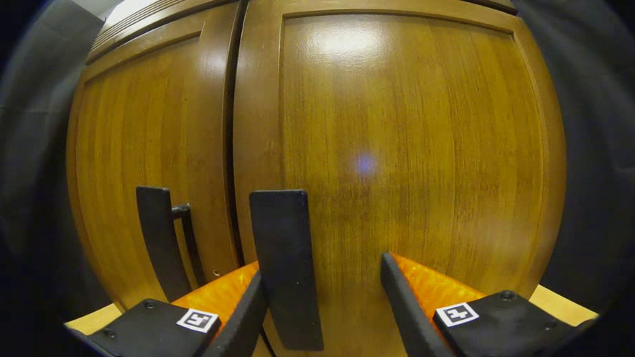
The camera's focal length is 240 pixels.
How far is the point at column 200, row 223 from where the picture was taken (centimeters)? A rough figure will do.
15 cm
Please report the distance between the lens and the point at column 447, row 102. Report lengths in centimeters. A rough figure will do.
13 cm
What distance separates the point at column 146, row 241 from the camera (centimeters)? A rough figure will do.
12 cm
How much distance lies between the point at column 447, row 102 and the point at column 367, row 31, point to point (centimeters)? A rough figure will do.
8 cm
